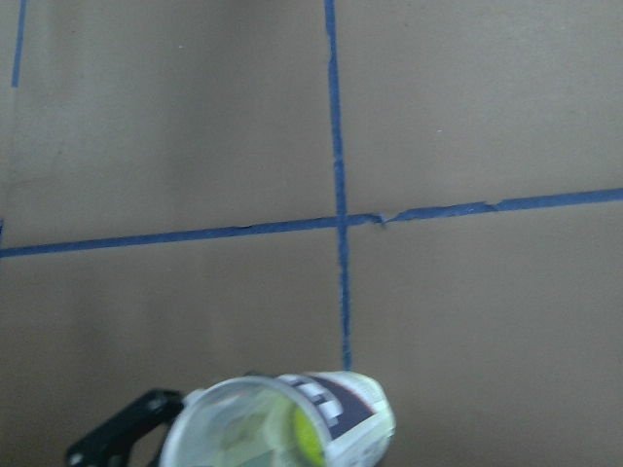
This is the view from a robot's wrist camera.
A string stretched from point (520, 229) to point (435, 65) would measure 16.9 cm.
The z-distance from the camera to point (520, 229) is 37.5 cm.
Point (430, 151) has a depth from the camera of 40.6 cm.
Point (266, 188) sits 44.0 cm from the camera.
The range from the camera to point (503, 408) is 35.4 cm.
